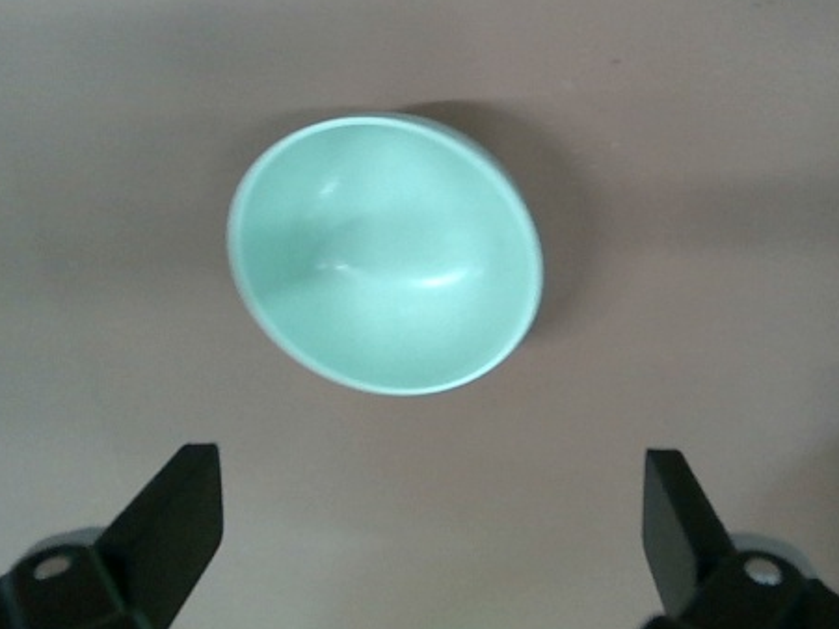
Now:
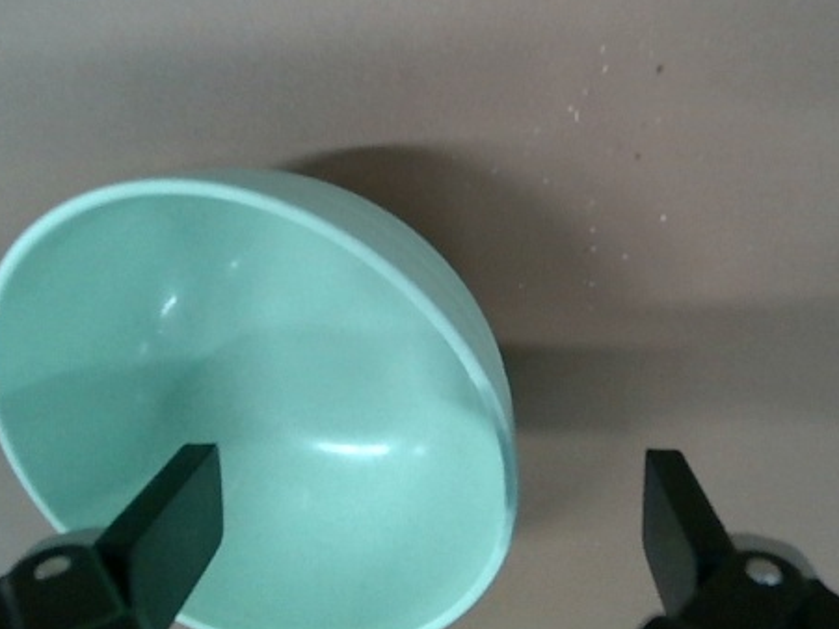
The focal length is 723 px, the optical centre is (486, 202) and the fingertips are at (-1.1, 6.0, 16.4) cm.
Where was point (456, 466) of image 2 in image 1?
[501, 279]
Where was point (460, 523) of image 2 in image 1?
[504, 308]
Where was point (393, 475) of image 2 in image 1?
[457, 289]
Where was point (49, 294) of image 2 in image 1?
[270, 183]
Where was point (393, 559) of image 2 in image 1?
[455, 337]
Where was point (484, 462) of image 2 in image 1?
[521, 271]
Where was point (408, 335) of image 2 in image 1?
[476, 204]
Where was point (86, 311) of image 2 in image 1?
[282, 195]
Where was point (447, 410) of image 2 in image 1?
[494, 249]
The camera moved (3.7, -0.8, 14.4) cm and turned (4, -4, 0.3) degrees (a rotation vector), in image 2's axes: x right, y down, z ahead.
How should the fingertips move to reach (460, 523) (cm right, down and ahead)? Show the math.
In image 1: (504, 308)
Lens distortion: small
With the camera's turn undone = (504, 308) rotated by (-4, 4, -0.3) degrees = (556, 361)
Parallax in y = 361 - 523 = -162 px
Pixels from centre = 361 - 202 = 159 px
Depth = (focal length × move down - pixels from centre × move ahead) / parallax = (723 × (-0.8) - 159 × 14.4) / (-162) = (-578.4 - 2289.6) / (-162) = -2868 / (-162) = 17.7 cm
Right of the camera = (x - centre x) × depth / focal length = (460 - 486) × 17.7 / 723 = -0.6 cm
Down from the camera = (y - centre y) × depth / focal length = (523 - 202) × 17.7 / 723 = 7.9 cm
From the fingertips = (right, down, depth) - fingertips = (-0.6, 7.9, 17.7) - (-1.1, 6.0, 16.4) = (0.5, 1.9, 1.3) cm
Is that point where the fingertips would close? no
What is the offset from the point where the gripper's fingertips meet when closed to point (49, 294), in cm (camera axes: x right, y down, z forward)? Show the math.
In image 1: (270, 183)
Lens distortion: small
With the camera's turn undone = (270, 183) rotated by (-4, 4, -0.3) degrees = (324, 234)
Parallax in x = 324 - 49 = 275 px
Pixels from centre = 324 - 486 = -162 px
Depth = (focal length × move right - pixels from centre × move ahead) / parallax = (723 × 3.7 - (-162) × 14.4) / 275 = (2675.1 - (-2332.8)) / 275 = 5007.9 / 275 = 18.2 cm
Right of the camera = (x - centre x) × depth / focal length = (49 - 486) × 18.2 / 723 = -11.0 cm
Down from the camera = (y - centre y) × depth / focal length = (294 - 202) × 18.2 / 723 = 2.3 cm
From the fingertips = (right, down, depth) - fingertips = (-11.0, 2.3, 18.2) - (-1.1, 6.0, 16.4) = (-9.9, -3.7, 1.8) cm
Is that point where the fingertips would close? no
